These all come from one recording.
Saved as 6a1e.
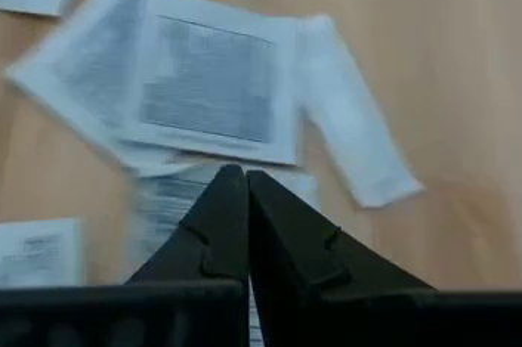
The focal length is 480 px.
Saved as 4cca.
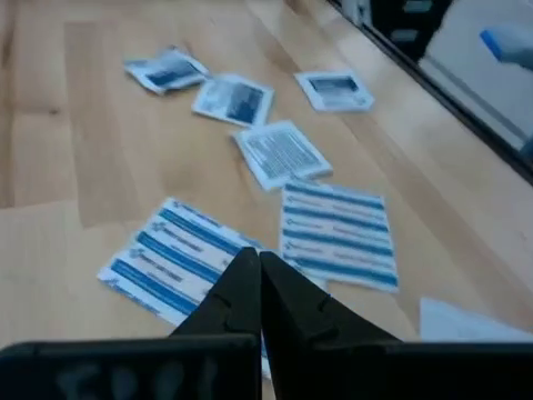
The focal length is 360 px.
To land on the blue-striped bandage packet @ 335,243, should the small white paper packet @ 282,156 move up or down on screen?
down
